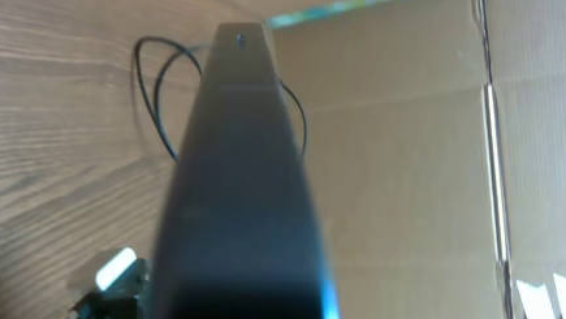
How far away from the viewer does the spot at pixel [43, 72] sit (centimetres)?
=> approximately 34.7 centimetres
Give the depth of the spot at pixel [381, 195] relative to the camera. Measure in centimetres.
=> approximately 101.7 centimetres
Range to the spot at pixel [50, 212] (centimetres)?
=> approximately 33.3 centimetres
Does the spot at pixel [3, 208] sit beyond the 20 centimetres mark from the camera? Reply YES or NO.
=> YES
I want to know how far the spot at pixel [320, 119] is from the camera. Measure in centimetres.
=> approximately 103.8 centimetres
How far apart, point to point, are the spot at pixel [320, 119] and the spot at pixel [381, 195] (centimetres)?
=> approximately 23.2 centimetres
